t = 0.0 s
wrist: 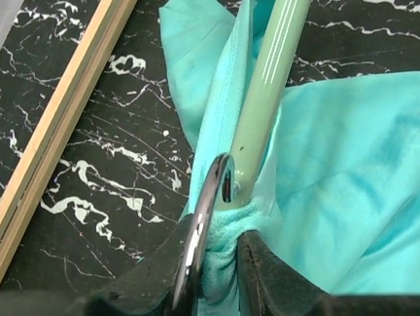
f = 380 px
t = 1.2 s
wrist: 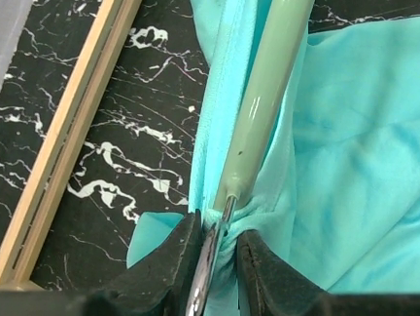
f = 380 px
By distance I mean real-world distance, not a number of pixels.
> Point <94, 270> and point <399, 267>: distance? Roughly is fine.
About 28 centimetres apart.
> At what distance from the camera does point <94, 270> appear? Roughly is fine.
Close to 38 centimetres.
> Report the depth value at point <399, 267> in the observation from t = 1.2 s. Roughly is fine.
About 28 centimetres from the camera.
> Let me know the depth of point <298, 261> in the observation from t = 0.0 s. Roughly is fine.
Estimated at 33 centimetres.
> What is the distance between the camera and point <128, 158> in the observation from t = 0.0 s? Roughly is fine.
I'd estimate 41 centimetres.
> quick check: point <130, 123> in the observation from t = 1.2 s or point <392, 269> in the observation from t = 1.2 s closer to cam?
Point <392, 269> in the observation from t = 1.2 s is closer.
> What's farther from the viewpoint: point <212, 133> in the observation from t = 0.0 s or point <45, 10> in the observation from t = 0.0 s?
Farther: point <45, 10> in the observation from t = 0.0 s
